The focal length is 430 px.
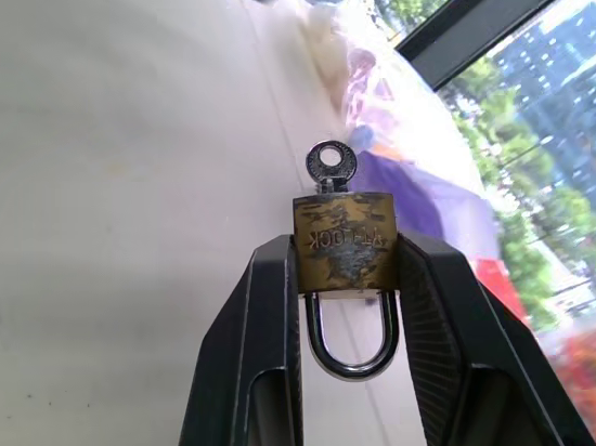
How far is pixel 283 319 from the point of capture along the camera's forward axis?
66mm

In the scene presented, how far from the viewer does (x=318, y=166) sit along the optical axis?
115 millimetres

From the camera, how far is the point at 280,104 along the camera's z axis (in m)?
0.441

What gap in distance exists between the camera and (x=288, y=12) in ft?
1.954

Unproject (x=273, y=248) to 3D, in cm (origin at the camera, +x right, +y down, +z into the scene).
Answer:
(-0.5, 0.5, 9.0)

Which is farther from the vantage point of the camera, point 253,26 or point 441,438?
point 253,26

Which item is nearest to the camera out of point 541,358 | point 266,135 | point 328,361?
point 541,358

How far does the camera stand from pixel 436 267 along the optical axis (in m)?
0.075

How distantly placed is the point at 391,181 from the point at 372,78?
0.134m

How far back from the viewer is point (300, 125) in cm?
44.3

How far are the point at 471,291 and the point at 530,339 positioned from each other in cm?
1.1

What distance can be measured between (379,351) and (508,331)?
38 mm

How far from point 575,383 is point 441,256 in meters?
0.365

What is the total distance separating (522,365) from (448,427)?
16mm

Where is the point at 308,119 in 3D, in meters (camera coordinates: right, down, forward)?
(0.011, -0.111, 0.461)

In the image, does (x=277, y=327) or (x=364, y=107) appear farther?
(x=364, y=107)

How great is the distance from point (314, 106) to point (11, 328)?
39.4 centimetres

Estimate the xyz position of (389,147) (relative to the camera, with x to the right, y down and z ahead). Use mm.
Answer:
(80, -65, 375)

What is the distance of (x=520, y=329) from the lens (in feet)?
0.212

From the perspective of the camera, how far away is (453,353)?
0.205 ft

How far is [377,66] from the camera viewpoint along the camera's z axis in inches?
16.17

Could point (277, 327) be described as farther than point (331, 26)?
No

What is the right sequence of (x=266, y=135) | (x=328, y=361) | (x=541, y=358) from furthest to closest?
(x=266, y=135) > (x=328, y=361) > (x=541, y=358)
